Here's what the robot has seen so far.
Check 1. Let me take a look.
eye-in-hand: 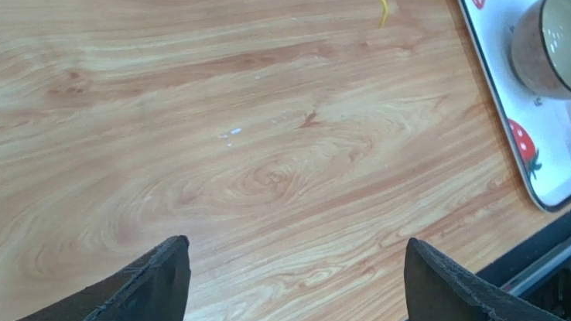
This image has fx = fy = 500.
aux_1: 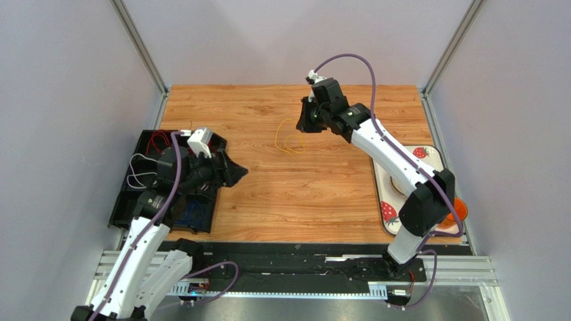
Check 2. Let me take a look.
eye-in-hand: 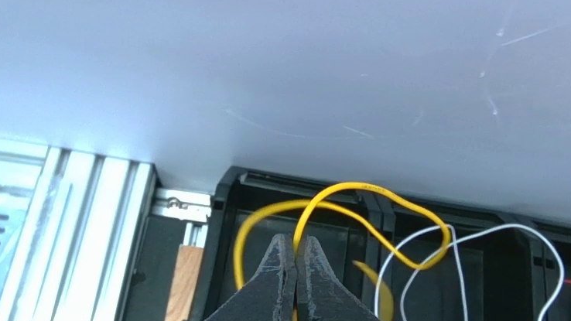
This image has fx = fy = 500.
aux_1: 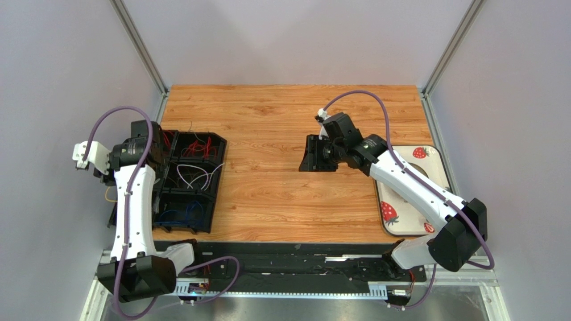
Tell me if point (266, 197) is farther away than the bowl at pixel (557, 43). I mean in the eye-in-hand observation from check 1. no
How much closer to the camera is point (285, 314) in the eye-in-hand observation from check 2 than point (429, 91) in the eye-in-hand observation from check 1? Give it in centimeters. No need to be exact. 45
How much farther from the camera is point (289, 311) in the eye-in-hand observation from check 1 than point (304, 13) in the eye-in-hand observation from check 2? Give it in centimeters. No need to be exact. 16
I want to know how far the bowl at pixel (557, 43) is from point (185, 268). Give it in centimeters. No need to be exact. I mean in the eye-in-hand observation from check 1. 57
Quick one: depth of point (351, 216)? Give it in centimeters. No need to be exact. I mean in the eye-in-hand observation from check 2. 40
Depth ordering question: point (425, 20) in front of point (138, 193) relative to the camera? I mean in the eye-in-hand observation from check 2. yes
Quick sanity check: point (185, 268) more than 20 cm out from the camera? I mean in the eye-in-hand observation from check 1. no
